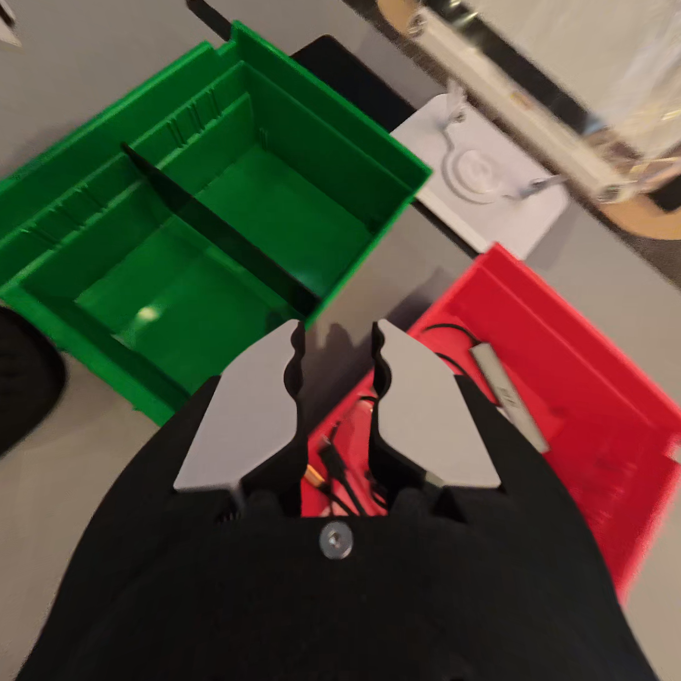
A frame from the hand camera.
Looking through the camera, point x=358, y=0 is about 1.439 metres away.
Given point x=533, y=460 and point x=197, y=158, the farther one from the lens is point x=197, y=158.
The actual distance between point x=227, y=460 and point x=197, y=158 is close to 0.322 metres.
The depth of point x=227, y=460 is 0.068 metres.
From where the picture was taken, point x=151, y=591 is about 0.044 metres away.
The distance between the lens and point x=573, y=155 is 0.209 metres.
